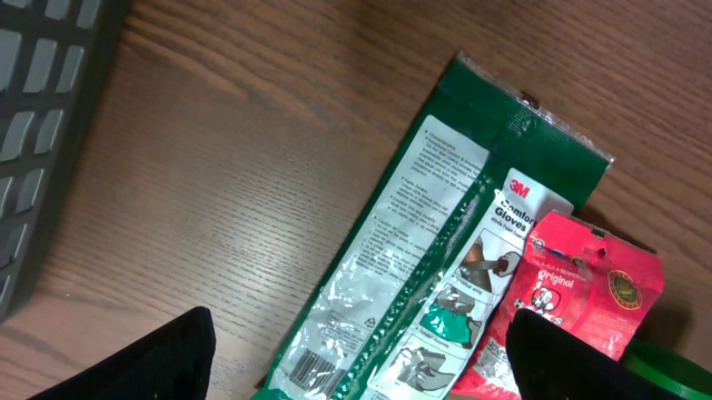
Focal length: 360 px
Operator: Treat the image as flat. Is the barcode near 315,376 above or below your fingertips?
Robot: Below
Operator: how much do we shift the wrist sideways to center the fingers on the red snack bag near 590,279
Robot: Right 16.2 cm
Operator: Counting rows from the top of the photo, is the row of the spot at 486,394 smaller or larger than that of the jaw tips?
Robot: Larger
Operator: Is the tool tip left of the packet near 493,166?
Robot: Yes
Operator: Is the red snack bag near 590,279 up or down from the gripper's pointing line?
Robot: Down
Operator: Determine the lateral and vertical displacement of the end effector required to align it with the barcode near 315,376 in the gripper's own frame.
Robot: Left 3.3 cm, down 17.3 cm
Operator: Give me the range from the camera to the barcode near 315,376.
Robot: Roughly 27.9 cm
